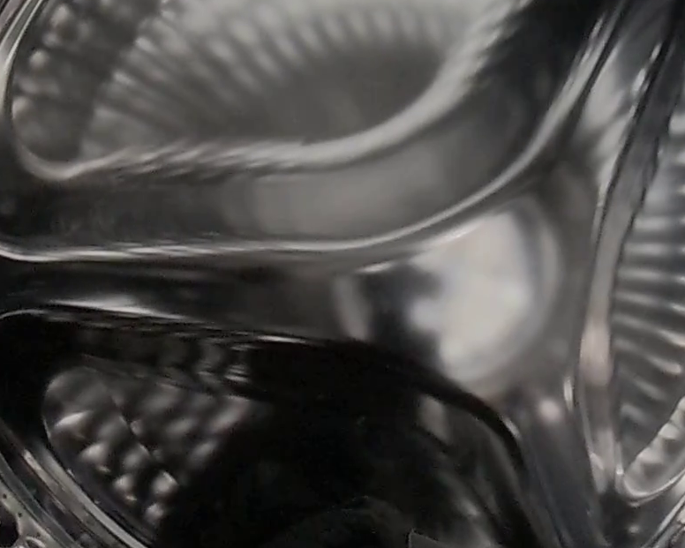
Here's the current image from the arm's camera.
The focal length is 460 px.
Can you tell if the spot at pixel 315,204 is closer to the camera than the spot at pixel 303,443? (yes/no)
Yes.
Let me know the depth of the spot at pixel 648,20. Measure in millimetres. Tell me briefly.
The camera is 173mm from the spot at pixel 648,20.
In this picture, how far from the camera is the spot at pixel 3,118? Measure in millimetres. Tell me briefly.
Roughly 180mm.
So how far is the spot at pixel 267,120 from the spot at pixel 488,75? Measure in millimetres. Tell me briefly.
It's about 88mm.
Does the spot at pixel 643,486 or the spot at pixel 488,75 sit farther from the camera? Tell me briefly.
The spot at pixel 643,486 is further away.
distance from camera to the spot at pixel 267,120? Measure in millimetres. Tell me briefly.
Roughly 175mm from the viewpoint.
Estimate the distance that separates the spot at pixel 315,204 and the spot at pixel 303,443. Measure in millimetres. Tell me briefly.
About 124mm.
